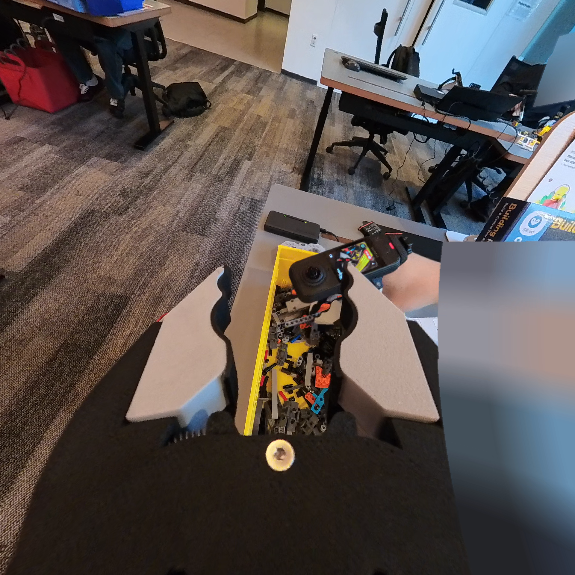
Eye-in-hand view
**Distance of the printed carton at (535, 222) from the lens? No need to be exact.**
43cm

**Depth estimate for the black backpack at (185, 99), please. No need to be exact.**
221cm

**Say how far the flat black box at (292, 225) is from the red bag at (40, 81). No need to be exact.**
243cm

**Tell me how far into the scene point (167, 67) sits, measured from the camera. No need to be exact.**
289cm

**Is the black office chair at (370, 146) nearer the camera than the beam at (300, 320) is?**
No

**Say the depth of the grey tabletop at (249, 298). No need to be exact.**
45cm

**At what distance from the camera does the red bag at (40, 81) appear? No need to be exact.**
168cm

